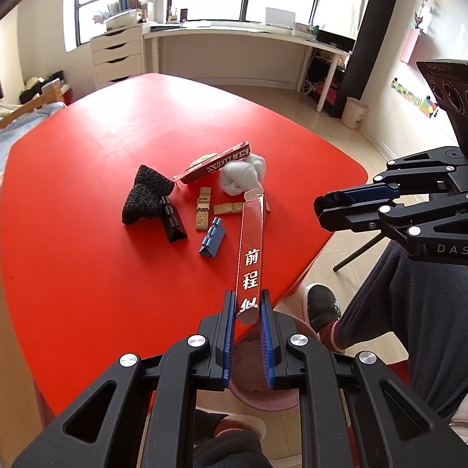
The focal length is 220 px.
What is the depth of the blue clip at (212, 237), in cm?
19.7
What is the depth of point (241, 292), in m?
0.118
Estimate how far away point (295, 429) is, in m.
0.461
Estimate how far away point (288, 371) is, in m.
0.067
